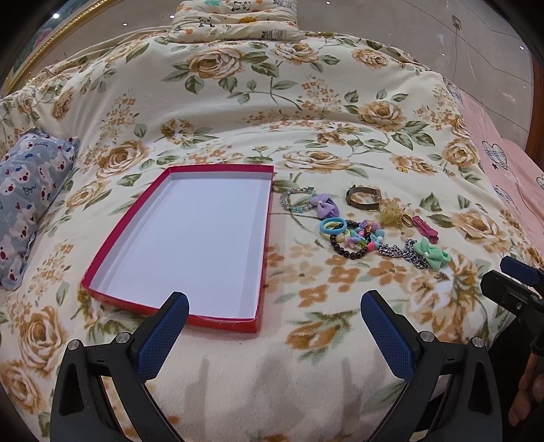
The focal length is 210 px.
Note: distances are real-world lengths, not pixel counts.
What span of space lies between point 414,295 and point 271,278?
15.3 cm

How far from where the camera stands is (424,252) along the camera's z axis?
20.8 centimetres

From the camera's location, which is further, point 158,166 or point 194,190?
point 158,166

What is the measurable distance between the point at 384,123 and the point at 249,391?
2.571ft

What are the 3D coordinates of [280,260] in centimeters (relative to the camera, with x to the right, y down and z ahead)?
(0.5, 3.1, 23.2)

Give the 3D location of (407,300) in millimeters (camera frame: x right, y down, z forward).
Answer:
(131, 67, 171)

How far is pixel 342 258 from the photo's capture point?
0.228 meters

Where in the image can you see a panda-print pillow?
(235, 17)

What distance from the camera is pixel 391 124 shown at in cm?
57.8

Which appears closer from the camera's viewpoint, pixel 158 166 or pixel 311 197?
pixel 311 197

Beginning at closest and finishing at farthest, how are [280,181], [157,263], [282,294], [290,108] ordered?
[282,294], [157,263], [280,181], [290,108]

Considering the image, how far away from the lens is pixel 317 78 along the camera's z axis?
53.2 cm

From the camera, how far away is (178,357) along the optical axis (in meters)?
0.139

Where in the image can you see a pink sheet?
[510,177]

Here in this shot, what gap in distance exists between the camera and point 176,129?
1.660 feet

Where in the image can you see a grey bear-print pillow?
[30, 201]

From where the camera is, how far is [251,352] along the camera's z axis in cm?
14.8

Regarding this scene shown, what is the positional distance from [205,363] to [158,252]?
6.28 inches

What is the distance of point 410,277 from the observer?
7.65 inches

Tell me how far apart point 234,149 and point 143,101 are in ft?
1.123
